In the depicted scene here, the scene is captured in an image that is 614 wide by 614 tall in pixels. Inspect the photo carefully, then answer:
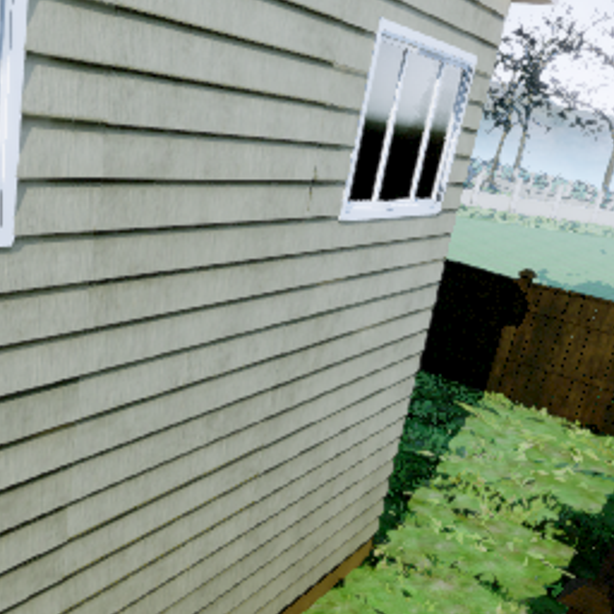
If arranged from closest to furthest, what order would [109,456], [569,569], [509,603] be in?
[109,456] → [509,603] → [569,569]

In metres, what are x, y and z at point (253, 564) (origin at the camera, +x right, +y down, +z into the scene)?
(-0.47, 2.17, 6.25)

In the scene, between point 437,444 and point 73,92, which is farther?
point 437,444

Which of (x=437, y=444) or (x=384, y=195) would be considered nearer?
(x=384, y=195)

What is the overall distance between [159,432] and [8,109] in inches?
87.3

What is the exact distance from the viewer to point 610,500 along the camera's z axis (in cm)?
1192

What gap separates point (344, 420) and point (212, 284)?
9.26ft

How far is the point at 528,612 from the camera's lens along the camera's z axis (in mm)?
8475

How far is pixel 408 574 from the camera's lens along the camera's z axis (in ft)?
28.8

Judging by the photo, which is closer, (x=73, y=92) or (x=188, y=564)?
(x=73, y=92)

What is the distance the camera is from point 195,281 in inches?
177

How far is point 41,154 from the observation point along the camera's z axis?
129 inches

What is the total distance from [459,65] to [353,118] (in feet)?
6.10

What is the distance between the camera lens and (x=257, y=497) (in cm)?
596

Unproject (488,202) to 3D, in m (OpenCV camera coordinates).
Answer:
(12.92, -7.41, 59.02)

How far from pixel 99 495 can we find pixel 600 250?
45.6 m

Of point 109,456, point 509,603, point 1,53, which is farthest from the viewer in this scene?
point 509,603

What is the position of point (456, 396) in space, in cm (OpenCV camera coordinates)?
(283, 180, 1524)

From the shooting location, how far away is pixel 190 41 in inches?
154

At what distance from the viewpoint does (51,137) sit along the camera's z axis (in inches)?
130

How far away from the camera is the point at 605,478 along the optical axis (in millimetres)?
12670

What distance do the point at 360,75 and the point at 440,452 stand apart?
8137mm

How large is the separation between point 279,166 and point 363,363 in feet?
8.61
